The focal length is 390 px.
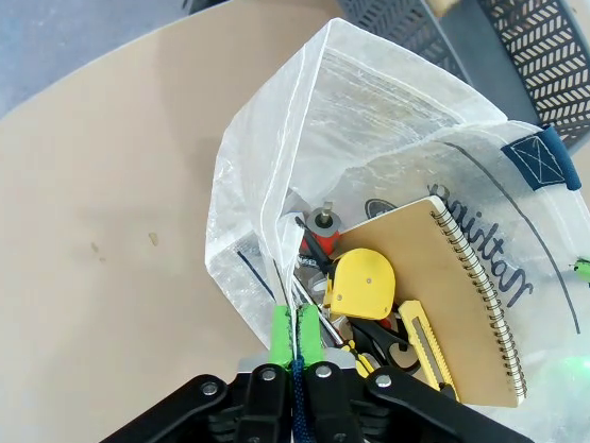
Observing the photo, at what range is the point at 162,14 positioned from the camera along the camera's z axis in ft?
4.003

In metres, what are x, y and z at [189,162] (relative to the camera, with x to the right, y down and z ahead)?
(-0.101, -0.057, 0.358)

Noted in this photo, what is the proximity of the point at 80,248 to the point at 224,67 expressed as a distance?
0.229 meters

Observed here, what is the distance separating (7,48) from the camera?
1095mm

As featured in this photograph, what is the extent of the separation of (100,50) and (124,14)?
167mm

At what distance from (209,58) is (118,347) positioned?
0.302 m

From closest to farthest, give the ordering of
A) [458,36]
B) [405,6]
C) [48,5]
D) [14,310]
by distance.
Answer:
[405,6] < [14,310] < [458,36] < [48,5]

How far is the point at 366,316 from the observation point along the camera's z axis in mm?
309

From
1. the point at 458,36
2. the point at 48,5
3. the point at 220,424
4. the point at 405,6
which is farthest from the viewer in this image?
the point at 48,5

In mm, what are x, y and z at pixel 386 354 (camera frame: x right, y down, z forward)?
(79, 116, 316)

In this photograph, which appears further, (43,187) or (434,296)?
(43,187)

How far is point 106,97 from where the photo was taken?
0.341 metres

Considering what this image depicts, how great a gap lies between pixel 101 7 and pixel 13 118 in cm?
119.1

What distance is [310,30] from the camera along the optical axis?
0.384 m

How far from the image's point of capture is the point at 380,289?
310mm

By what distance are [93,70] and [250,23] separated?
0.171 metres

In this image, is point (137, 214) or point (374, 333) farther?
point (137, 214)

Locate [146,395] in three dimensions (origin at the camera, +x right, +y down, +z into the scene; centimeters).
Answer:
(-15.2, 17.5, 34.3)

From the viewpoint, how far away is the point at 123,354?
0.340 metres

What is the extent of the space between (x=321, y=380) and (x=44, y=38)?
1.595 m

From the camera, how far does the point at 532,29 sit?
37.0 cm

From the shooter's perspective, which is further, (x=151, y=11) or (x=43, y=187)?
(x=151, y=11)

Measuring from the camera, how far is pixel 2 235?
0.315m
